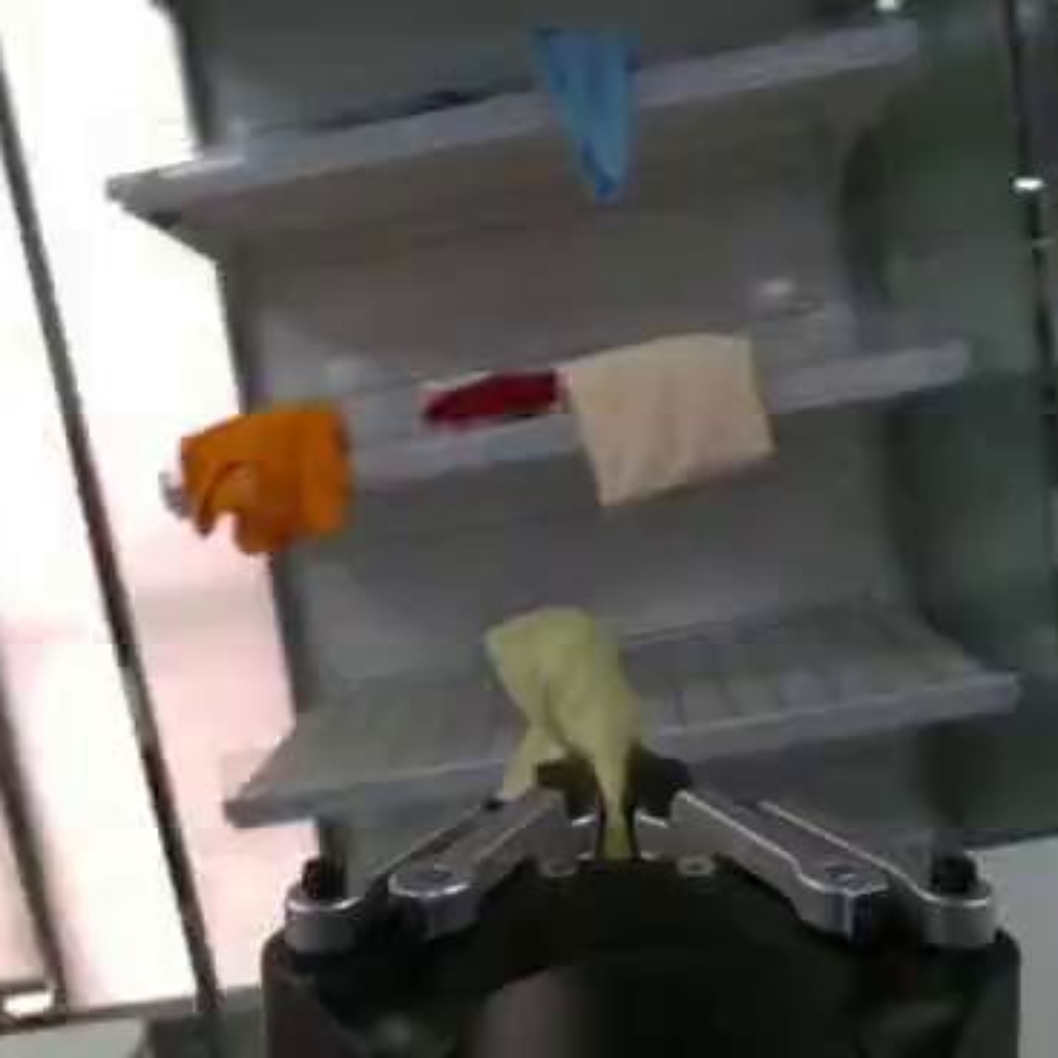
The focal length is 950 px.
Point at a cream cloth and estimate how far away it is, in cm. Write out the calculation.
Location: (668, 406)
Opposite edges: (581, 435), (757, 391)
Size in the image = √((757 − 581)² + (435 − 391)²) = 181 px
True size ≈ 19.1 cm
Distance = focal length × true size ÷ size in the image = 950 × 19.1 ÷ 181 = 100.2 cm
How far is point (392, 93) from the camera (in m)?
1.392
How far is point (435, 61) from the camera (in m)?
1.386
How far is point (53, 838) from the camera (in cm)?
179.4
